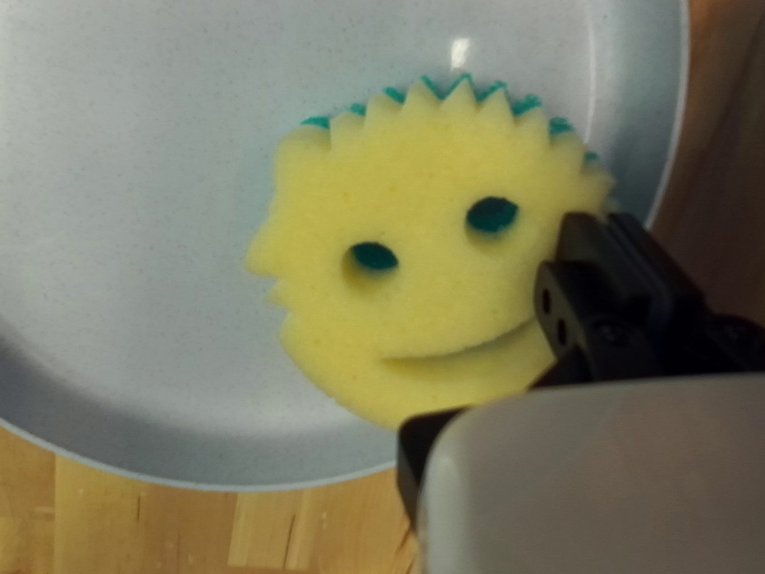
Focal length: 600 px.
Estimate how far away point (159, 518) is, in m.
0.245
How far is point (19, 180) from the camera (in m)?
0.185
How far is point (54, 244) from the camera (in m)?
0.193
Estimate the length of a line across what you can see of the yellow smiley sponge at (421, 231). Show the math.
Physical size ≈ 9.7 cm
Opposite edges: (359, 414), (472, 86)
Size in pixels = √((472 − 359)² + (414 − 86)²) = 347 px
